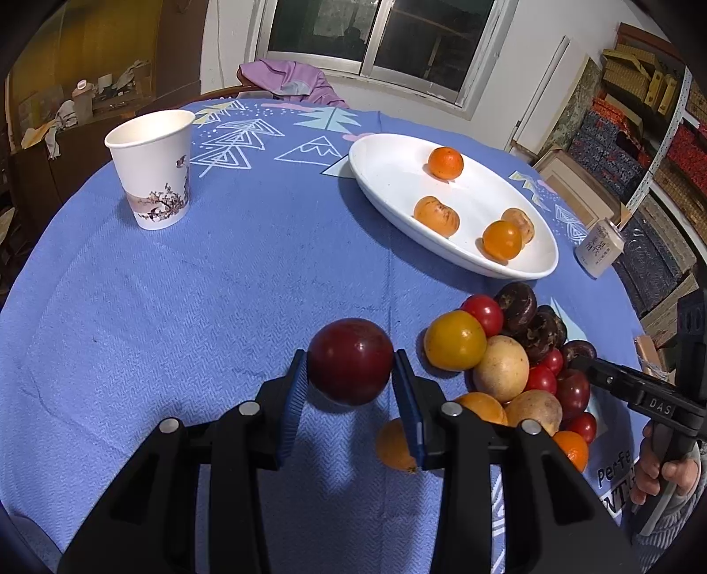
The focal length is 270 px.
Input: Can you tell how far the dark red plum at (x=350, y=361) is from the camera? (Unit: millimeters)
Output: Roughly 104 mm.
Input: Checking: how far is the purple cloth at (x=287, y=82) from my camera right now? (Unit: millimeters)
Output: Roughly 771 mm.
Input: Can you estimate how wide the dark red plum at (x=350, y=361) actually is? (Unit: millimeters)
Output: Roughly 36 mm.
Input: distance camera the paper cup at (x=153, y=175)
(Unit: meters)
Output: Roughly 0.141 m.
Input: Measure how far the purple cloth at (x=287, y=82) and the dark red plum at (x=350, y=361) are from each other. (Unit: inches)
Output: Roughly 42.1 in.
